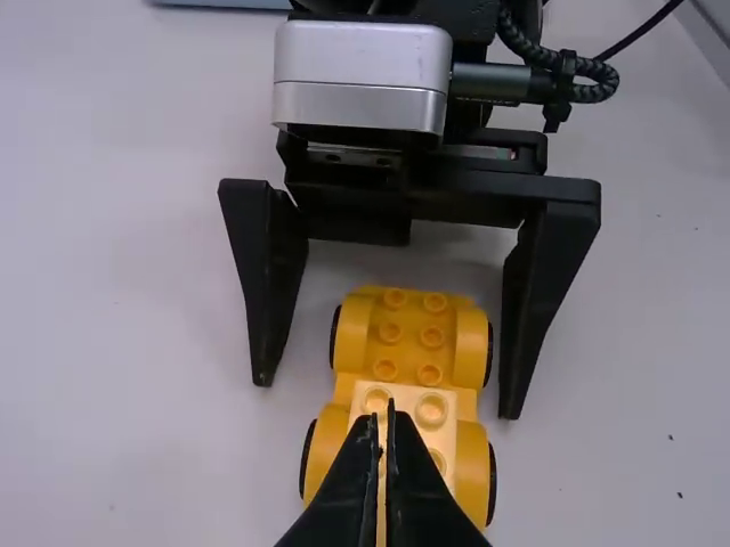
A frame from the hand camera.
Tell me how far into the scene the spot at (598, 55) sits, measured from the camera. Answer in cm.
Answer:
34.6
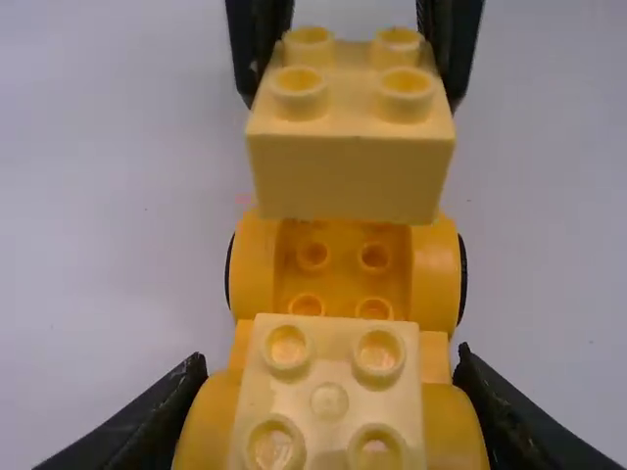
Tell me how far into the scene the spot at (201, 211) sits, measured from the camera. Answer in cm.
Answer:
14.3
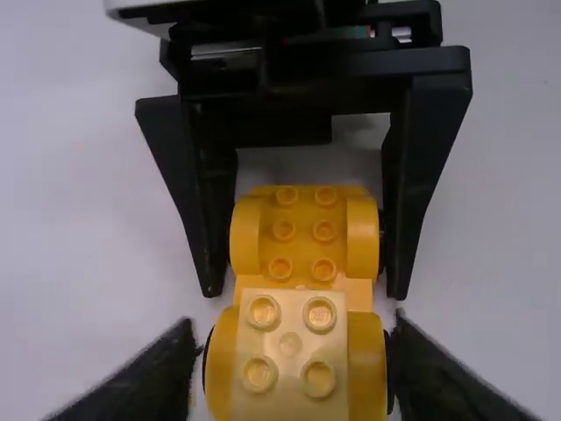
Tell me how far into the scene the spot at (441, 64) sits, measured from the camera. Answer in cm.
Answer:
10.7
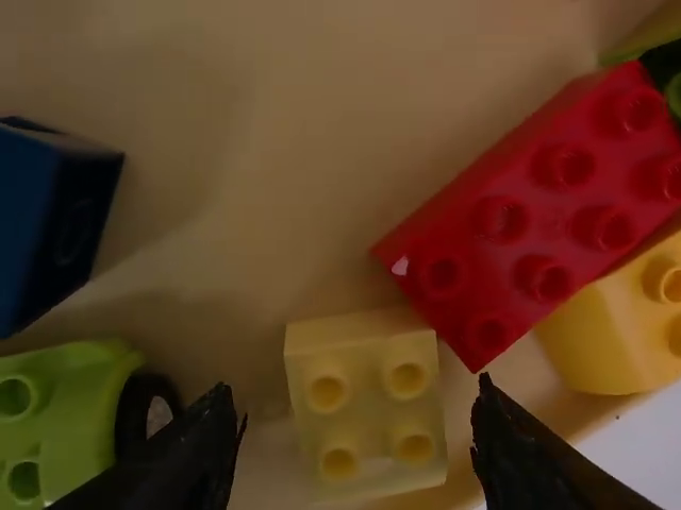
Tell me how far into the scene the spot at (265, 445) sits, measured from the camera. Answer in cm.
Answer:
11.0
